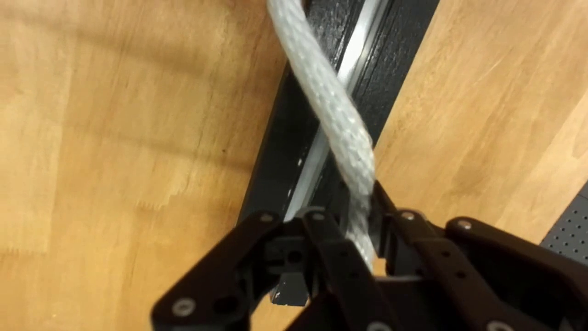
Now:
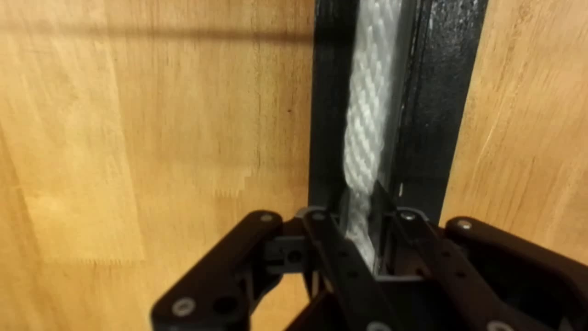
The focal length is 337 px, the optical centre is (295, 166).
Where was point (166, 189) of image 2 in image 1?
[90, 191]
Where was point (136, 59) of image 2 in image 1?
[96, 75]
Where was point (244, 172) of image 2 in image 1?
[171, 190]
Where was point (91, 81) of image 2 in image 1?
[42, 82]
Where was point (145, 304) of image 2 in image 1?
[33, 294]
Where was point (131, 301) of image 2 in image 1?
[17, 291]
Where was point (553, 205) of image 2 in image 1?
hidden
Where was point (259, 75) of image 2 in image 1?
[206, 117]
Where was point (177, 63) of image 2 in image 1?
[135, 89]
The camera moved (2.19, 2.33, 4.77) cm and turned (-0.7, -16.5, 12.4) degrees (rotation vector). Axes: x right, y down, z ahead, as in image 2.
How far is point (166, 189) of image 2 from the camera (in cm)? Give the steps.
Same point in image 1: (90, 191)
Lens distortion: small
Without the rotation = (90, 191) rotated by (0.7, 16.5, -12.4) degrees = (214, 213)
Shift in x = 214 - 166 = 48 px
Pixels from centre = 214 - 295 = -81 px
Depth = (focal length * move right - pixels from centre * move ahead) / shift = (337 * 2.19 - (-81) * 4.77) / 48 = (738.03 - (-386.37)) / 48 = 1124.4 / 48 = 23.4 cm
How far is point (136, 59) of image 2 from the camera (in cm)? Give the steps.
Same point in image 1: (96, 75)
Lens distortion: small
Without the rotation = (96, 75) rotated by (0.7, 16.5, -12.4) degrees = (197, 112)
Shift in x = 197 - 136 = 61 px
Pixels from centre = 197 - 295 = -98 px
Depth = (focal length * move right - pixels from centre * move ahead) / shift = (337 * 2.19 - (-98) * 4.77) / 61 = (738.03 - (-467.46)) / 61 = 1205.49 / 61 = 19.8 cm
